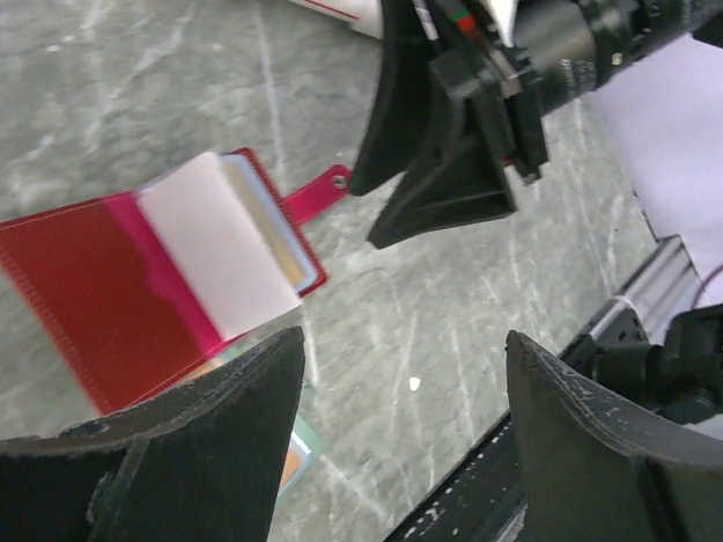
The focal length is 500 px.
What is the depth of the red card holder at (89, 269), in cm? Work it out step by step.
Physical size ≈ 7.0 cm
Edges: (45, 327), (165, 253)
Size in the image = √((165 - 45)² + (327 - 253)²) = 141 px
Depth = focal length · physical size / size in the image = 500 · 7.0 / 141 = 24.8 cm
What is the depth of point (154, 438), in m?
0.07
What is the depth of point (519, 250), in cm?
48.3
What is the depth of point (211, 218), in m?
0.27
